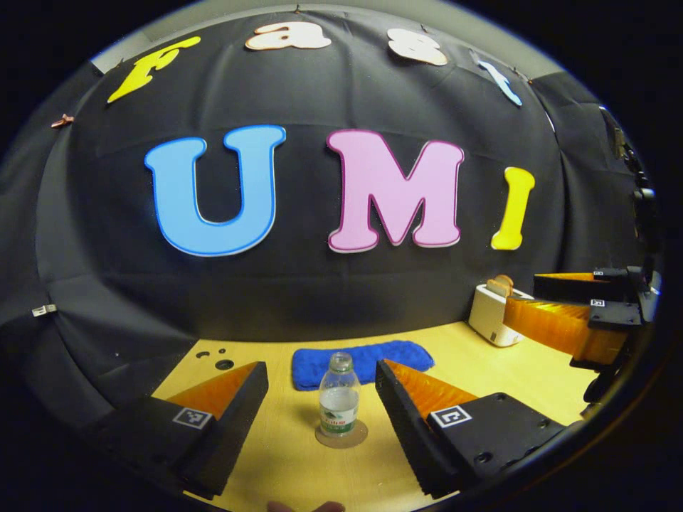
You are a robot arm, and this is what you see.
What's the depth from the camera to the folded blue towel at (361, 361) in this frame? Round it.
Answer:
Estimated at 53 cm.
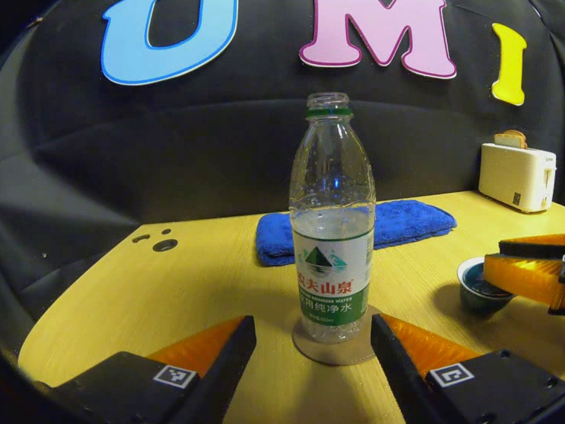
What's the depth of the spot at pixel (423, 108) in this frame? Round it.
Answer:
Estimated at 42 cm.
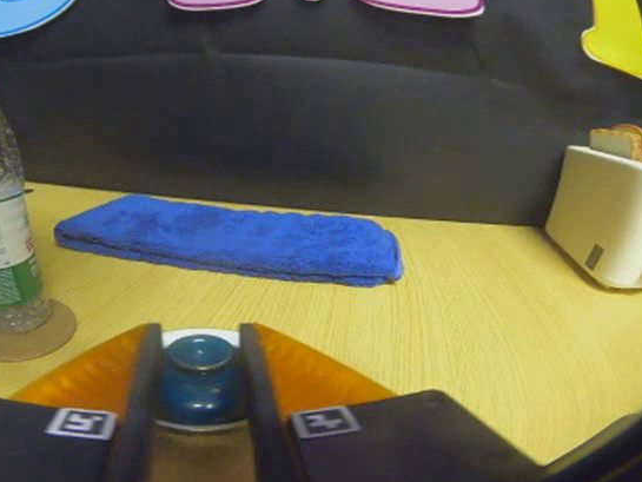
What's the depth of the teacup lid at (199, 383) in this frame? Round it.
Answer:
Estimated at 11 cm.
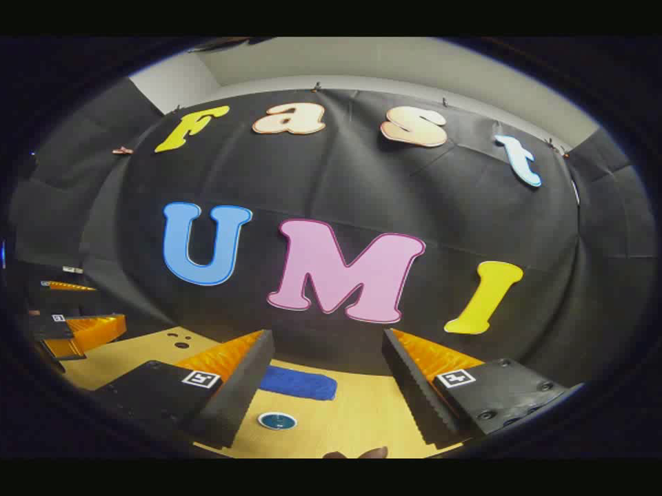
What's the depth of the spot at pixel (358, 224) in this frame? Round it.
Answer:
Estimated at 52 cm.
